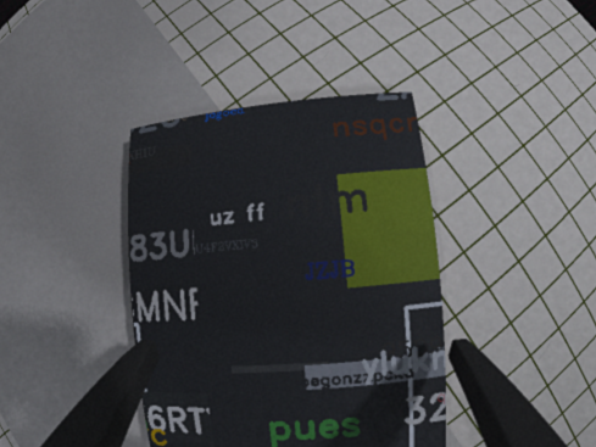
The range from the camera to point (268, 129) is 15.5 centimetres.
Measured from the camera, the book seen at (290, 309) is 14.3 centimetres away.
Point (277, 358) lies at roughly 14.0 centimetres from the camera.
